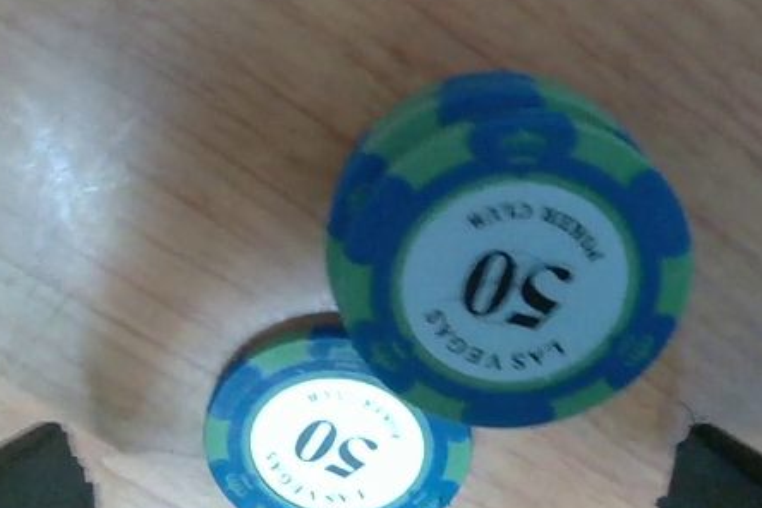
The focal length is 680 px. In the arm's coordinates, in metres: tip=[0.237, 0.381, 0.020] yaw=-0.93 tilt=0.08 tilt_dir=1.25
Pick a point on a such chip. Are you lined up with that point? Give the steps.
Such chip: at (328, 460)
Going straight down, the gripper lands at: (375, 443)
Offset right in the image ~ -0.007 m
Offset up in the image ~ -0.003 m
Image right, in the arm's axes = (cos(yaw), sin(yaw)) = (cos(-0.93), sin(-0.93)) = (0.598, -0.802)
Image up, in the arm's axes = (-sin(yaw), cos(yaw)) = (0.802, 0.598)
Move = offset right * image right + offset up * image up = -0.007 * (0.598, -0.802) + (-0.003) * (0.802, 0.598) = (-0.007, 0.004) m
Target = tip + move = (0.237, 0.381) + (-0.007, 0.004) = (0.230, 0.385) m
Length of the move = sqrt((-0.007)**2 + 0.004**2) = 0.008 m
Lined up (within 0.02 m)? 0.008 < 0.02, so yes
